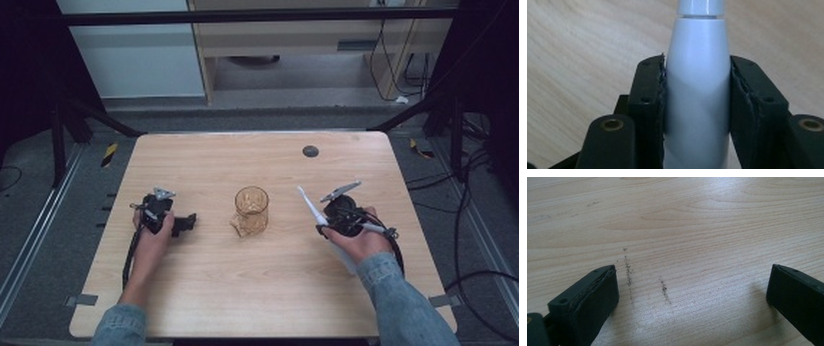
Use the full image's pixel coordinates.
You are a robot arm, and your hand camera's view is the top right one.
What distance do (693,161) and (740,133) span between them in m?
0.019

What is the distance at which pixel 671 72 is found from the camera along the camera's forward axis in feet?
0.296

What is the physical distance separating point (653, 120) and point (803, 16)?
0.485ft

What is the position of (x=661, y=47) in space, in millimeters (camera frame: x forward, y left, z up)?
(176, 9, 23)

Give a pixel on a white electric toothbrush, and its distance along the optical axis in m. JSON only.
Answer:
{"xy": [698, 66], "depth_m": 0.086}

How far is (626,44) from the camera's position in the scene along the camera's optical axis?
17.6 cm

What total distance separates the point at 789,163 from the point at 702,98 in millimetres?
30

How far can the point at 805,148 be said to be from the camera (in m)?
0.062

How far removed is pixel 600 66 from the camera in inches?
6.82

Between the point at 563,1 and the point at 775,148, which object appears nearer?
the point at 775,148

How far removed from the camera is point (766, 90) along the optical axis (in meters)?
0.079

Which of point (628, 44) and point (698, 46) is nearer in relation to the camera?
point (698, 46)

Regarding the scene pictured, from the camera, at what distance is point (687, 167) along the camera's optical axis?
9.5 cm

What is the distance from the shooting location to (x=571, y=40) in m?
0.176

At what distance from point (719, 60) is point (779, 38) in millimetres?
106

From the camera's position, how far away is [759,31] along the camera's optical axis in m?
0.178

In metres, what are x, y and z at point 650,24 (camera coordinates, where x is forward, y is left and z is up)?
(0.179, 0.016, 0.039)
